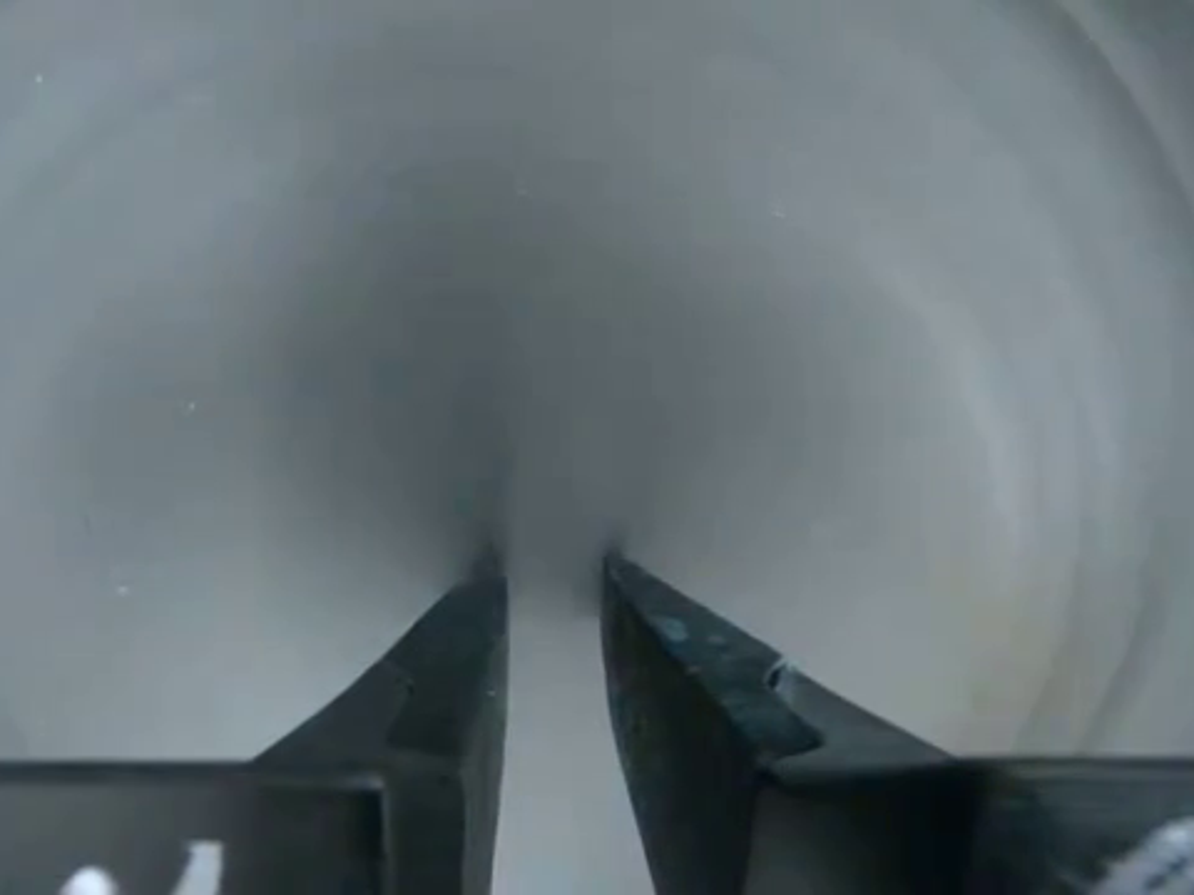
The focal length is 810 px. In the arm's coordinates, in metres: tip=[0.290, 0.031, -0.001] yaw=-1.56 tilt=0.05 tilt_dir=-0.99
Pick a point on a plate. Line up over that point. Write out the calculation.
Plate: pixel (70, 371)
Spot straight below the gripper: (563, 580)
Offset right in the picture: about -0.061 m
Offset up in the picture: about 0.031 m
Picture right, in the arm's axes = (cos(yaw), sin(yaw)) = (cos(-1.56), sin(-1.56)) = (0.011, -1.000)
Picture up, in the arm's axes = (-sin(yaw), cos(yaw)) = (1.000, 0.011)
Move = offset right * picture right + offset up * picture up = -0.061 * (0.011, -1.000) + 0.031 * (1.000, 0.011) = (0.030, 0.061) m
Goal = tip + move = (0.290, 0.031) + (0.030, 0.061) = (0.320, 0.092) m
Length of the move = sqrt(0.030^2 + 0.061^2) = 0.068 m
Lined up already (within 0.02 m)? 0.068 >= 0.02, so no
